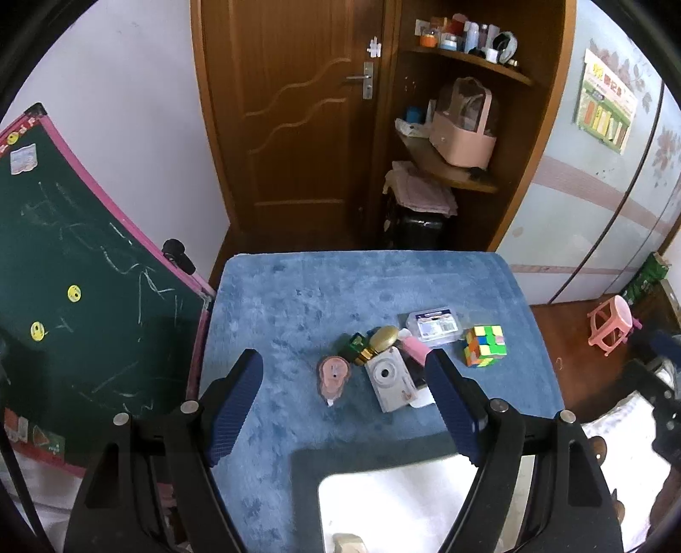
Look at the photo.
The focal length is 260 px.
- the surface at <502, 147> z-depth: 66.5 cm
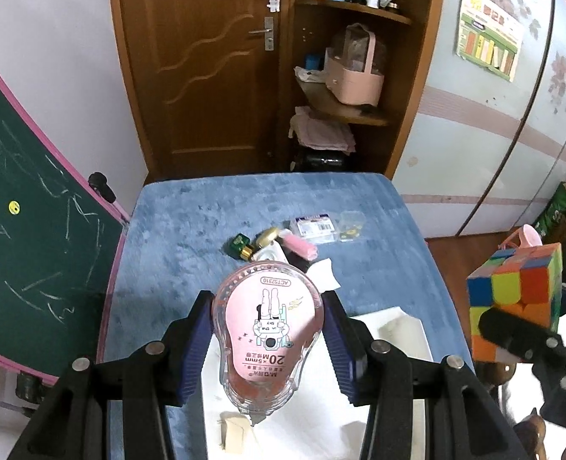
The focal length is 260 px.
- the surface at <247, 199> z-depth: 57.8 cm
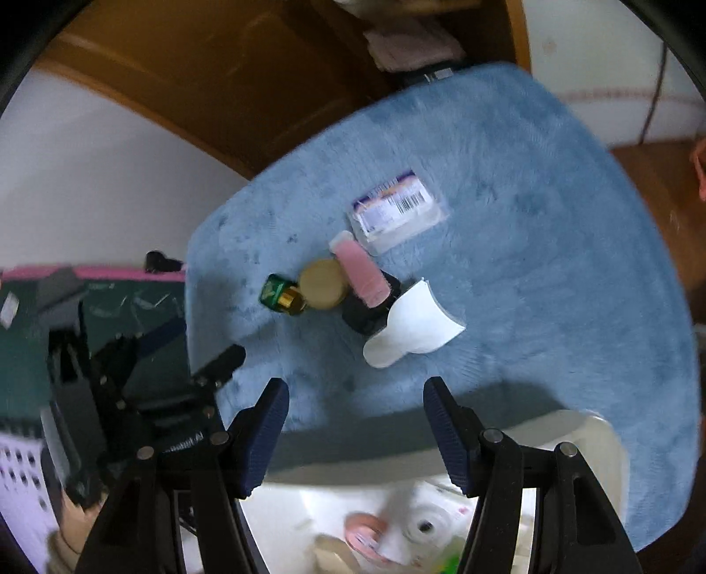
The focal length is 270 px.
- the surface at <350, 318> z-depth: 24.5 cm
